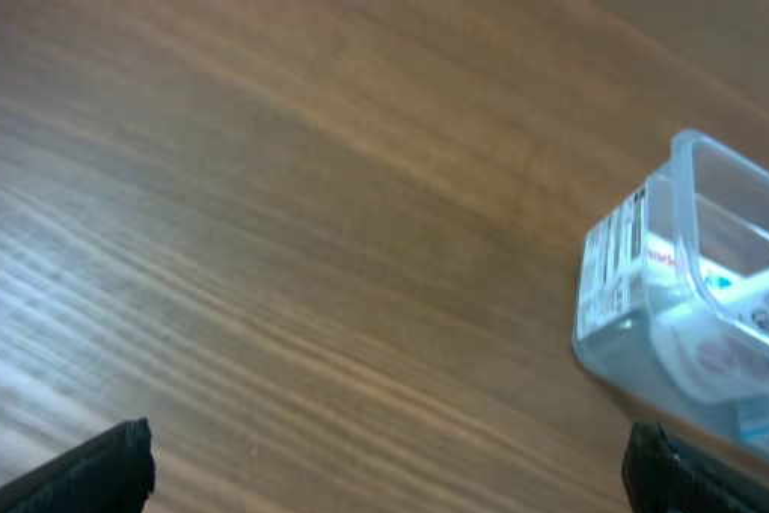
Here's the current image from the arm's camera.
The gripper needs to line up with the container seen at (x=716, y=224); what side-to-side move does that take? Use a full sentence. For the fingers to line up with the container seen at (x=716, y=224), the hand should shift 8.5 in right.
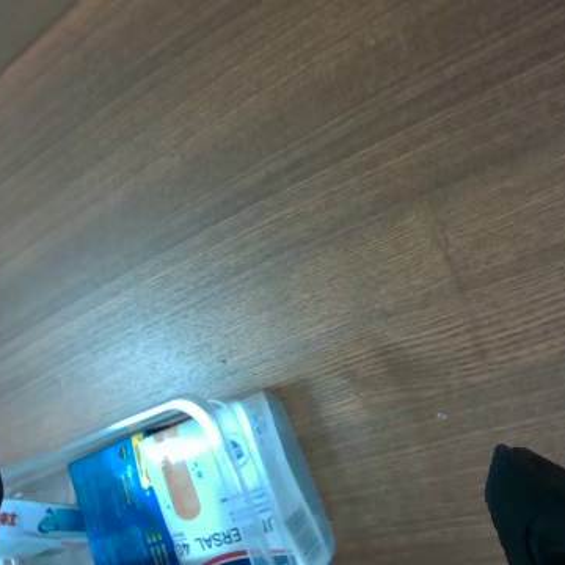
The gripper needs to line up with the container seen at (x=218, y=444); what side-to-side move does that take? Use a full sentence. For the fingers to line up with the container seen at (x=218, y=444), the hand should shift 0.9 in left.
